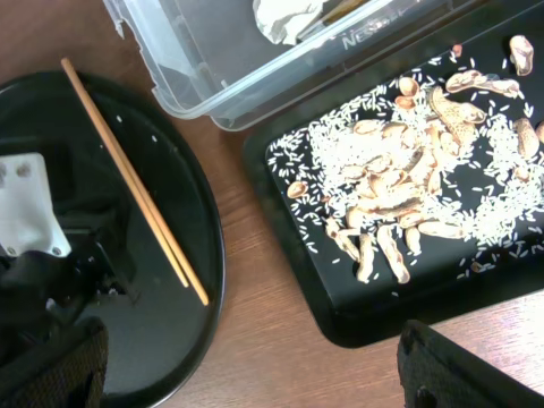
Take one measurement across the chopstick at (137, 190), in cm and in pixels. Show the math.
Real span: about 27.1 cm
Opposite edges: (61, 60), (204, 305)
Apparent span = sqrt((204 - 61)^2 + (305 - 60)^2) = 284 px
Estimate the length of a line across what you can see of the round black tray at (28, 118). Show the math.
Real span: about 33.0 cm
Opposite edges: (15, 80), (202, 357)
Apparent span = sqrt((202 - 15)^2 + (357 - 80)^2) = 334 px
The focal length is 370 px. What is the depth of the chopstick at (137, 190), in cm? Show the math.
Distance = focal length * real span / apparent span = 370 * 27.1 / 284 = 35.3 cm
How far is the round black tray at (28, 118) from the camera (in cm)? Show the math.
Distance = focal length * real span / apparent span = 370 * 33.0 / 334 = 36.6 cm
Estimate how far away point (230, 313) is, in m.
0.350
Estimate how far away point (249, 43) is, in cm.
31.9
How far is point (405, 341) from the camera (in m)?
0.091
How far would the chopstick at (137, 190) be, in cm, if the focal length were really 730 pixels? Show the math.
Distance = focal length * real span / apparent span = 730 * 27.1 / 284 = 69.7 cm
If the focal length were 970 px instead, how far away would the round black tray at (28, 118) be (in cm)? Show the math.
Distance = focal length * real span / apparent span = 970 * 33.0 / 334 = 95.8 cm
